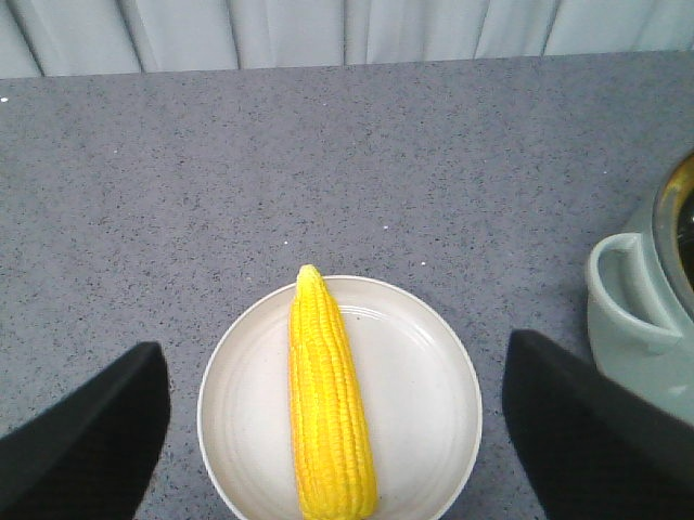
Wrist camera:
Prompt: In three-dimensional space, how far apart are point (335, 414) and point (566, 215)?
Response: 29.9 cm

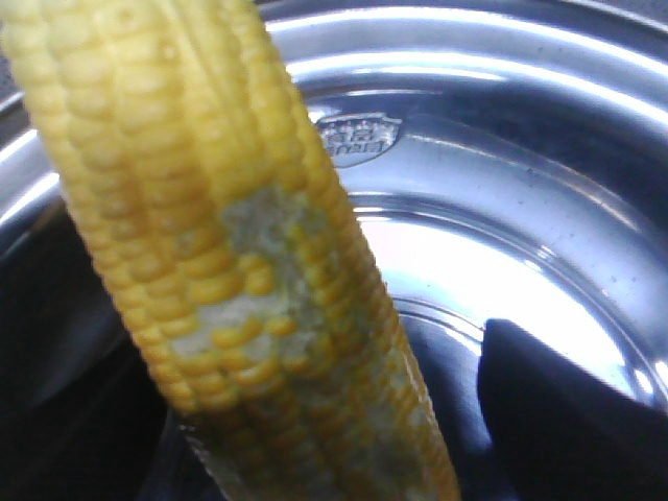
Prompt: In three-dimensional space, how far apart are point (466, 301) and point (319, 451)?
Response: 7.8 cm

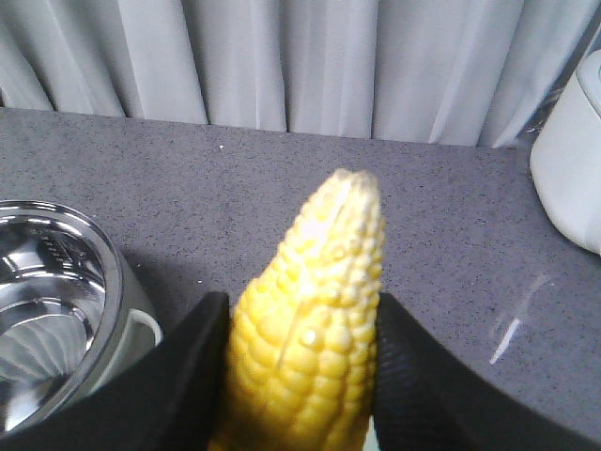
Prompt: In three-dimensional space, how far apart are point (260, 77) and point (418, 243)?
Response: 30.8 cm

